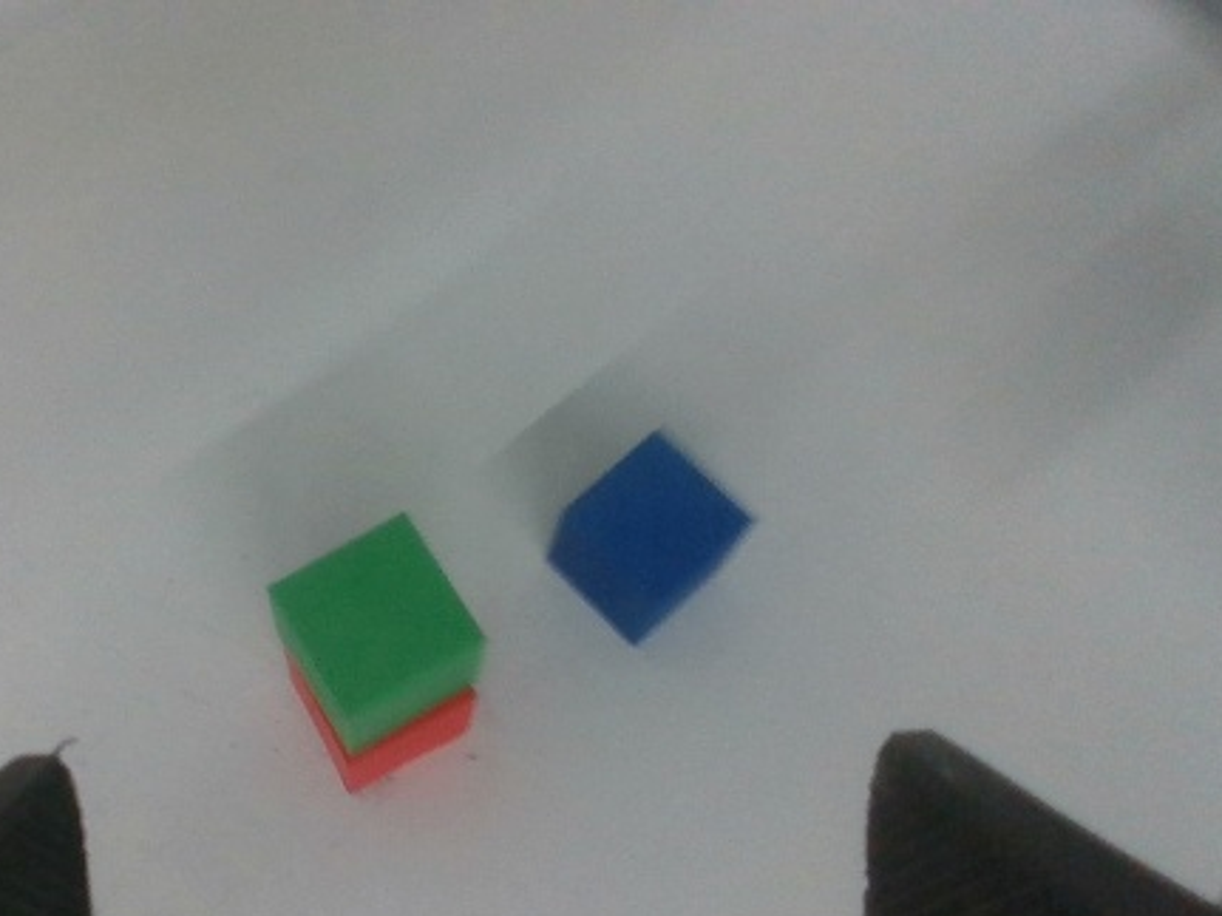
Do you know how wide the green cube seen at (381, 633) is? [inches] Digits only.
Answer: 2.0
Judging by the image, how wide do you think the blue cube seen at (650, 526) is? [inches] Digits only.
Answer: 2.6
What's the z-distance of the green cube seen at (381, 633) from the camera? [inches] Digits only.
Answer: 15.2
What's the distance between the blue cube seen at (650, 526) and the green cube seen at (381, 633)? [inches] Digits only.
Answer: 4.8
